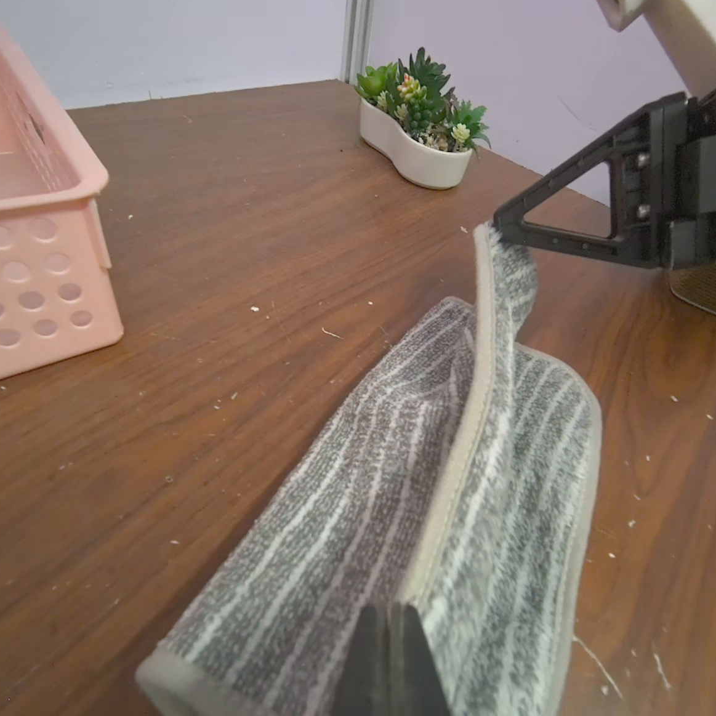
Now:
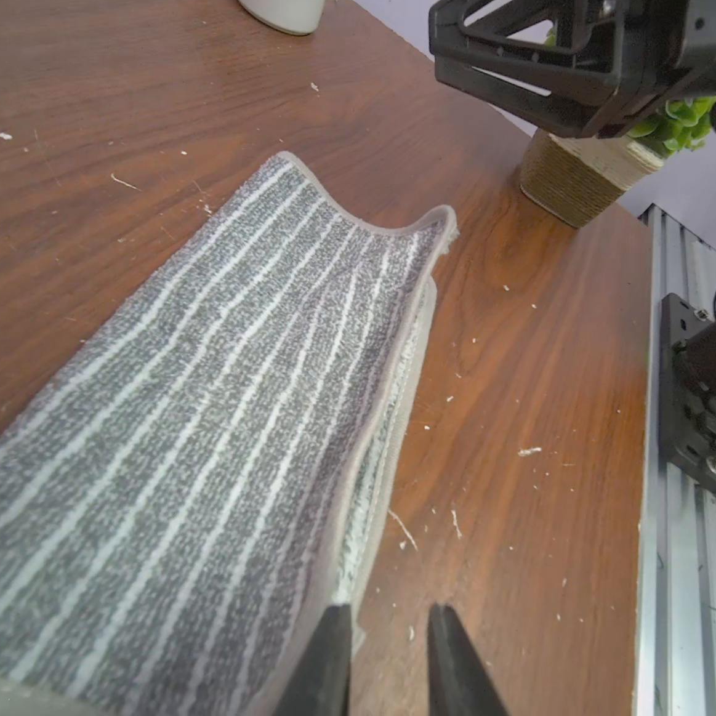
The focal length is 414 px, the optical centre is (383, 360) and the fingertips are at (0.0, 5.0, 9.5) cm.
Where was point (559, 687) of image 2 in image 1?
out of view
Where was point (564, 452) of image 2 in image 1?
out of view
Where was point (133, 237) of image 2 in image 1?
[340, 378]
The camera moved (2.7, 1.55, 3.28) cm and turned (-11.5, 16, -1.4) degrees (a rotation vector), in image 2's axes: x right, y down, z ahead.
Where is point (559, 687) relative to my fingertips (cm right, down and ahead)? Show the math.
In image 1: out of view, so can't triangulate
Depth by eye ≈ 17.2 cm
Right of the camera ≈ 7.3 cm
Down from the camera ≈ 12.7 cm
Offset = (right, down, depth) − fingertips = (7.3, 12.7, 17.2) − (0.0, 5.0, 9.5) = (7.3, 7.7, 7.7) cm
If I closed now, would that point be between the fingertips? no
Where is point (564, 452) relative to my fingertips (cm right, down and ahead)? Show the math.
In image 1: out of view, so can't triangulate
Depth by eye ≈ 24.2 cm
Right of the camera ≈ 10.6 cm
Down from the camera ≈ 5.0 cm
Offset = (right, down, depth) − fingertips = (10.6, 5.0, 24.2) − (0.0, 5.0, 9.5) = (10.6, 0.0, 14.7) cm
If I closed now, would that point be between the fingertips? no
